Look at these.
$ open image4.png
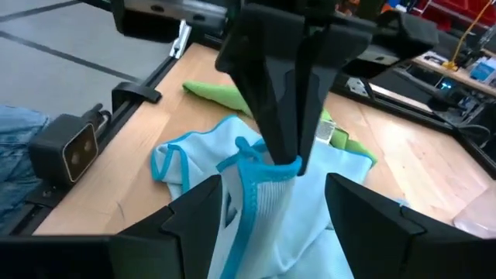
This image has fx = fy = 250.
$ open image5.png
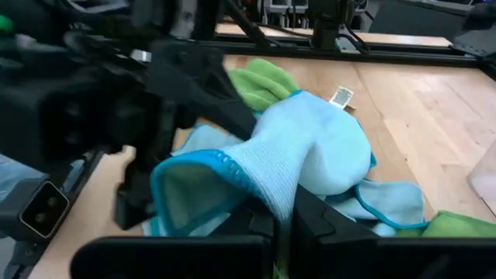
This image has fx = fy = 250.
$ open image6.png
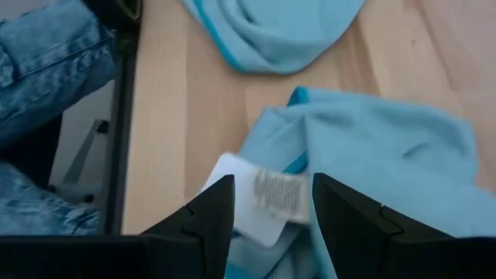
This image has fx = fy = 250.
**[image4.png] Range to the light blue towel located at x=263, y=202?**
From where the picture was taken, the light blue towel located at x=263, y=202 is about 4.3 in away.

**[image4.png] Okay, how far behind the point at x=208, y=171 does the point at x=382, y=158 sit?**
The difference in camera distance, the point at x=382, y=158 minus the point at x=208, y=171, is 6.8 in.

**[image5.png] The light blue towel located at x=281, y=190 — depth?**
The light blue towel located at x=281, y=190 lies at roughly 3.1 in from the camera.

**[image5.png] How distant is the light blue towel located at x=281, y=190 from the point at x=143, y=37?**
The point at x=143, y=37 and the light blue towel located at x=281, y=190 are 5.0 in apart.

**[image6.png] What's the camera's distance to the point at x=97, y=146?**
From the lens, the point at x=97, y=146 is about 38.2 in away.

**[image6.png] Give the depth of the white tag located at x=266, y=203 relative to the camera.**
The distance from the camera to the white tag located at x=266, y=203 is 5.1 in.

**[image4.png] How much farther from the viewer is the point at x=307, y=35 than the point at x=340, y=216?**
The depth of the point at x=307, y=35 exceeds that of the point at x=340, y=216 by 1.7 in.

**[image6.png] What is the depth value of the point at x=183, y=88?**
The point at x=183, y=88 has a depth from the camera of 7.8 in.

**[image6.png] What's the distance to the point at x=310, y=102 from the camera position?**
From where the picture was taken, the point at x=310, y=102 is about 6.5 in away.

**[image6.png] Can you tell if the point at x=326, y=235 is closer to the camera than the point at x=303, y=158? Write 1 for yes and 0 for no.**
1

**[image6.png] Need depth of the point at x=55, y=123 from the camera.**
The point at x=55, y=123 sits 24.4 in from the camera.

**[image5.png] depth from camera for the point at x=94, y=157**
The camera's distance to the point at x=94, y=157 comes out to 13.1 in.

